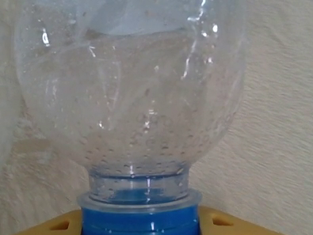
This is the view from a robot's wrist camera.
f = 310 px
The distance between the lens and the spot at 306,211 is 9.3 cm.
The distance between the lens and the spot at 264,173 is 9.7 cm.
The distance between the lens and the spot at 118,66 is 6.8 cm.
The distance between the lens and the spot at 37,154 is 11.9 cm.
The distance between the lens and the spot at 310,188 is 9.3 cm.
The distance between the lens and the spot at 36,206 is 11.6 cm.
